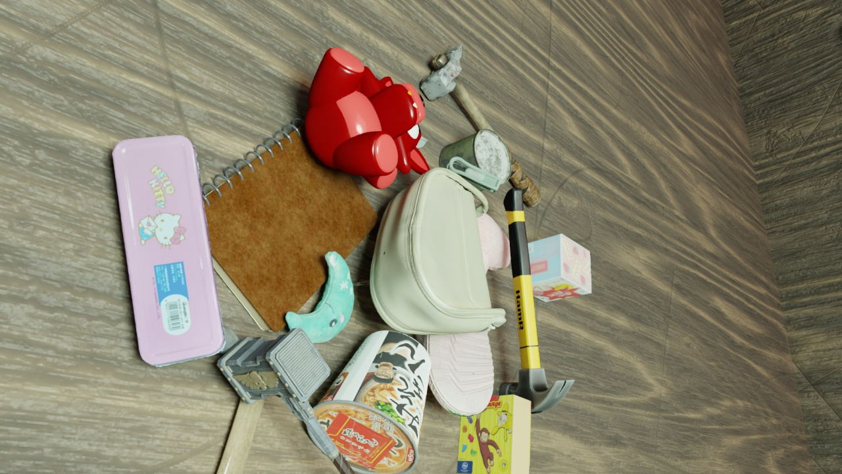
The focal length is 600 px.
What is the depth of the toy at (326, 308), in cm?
68.4
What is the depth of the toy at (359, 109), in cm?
75.0
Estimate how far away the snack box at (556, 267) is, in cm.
102.1
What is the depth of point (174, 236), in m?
0.548
